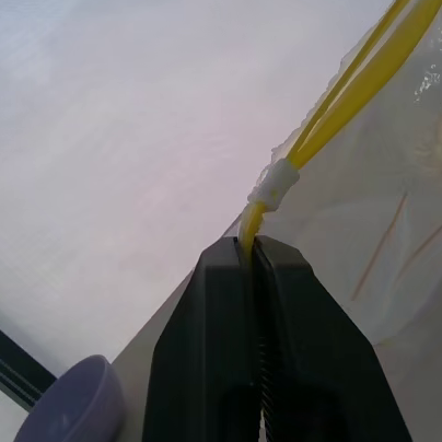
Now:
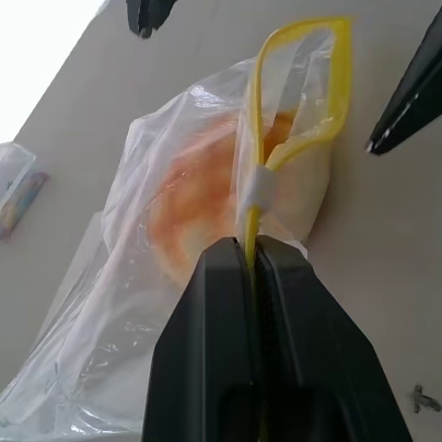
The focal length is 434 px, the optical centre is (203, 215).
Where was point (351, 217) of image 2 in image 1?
out of view
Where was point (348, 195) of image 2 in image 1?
out of view
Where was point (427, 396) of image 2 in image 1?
out of view
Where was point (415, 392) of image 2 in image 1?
out of view
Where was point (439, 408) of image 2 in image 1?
out of view
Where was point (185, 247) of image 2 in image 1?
out of view
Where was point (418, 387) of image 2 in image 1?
out of view
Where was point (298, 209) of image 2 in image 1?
out of view
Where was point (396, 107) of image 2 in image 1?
on the gripper
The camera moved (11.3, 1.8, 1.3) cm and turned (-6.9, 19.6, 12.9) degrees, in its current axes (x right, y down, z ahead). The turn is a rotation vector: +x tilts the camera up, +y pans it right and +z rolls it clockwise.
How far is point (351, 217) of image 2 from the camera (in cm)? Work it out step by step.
In image 1: out of view, so can't triangulate
Depth by eye: about 18.1 cm
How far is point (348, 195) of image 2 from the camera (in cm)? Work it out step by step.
In image 1: out of view, so can't triangulate
Depth by eye: about 18.6 cm
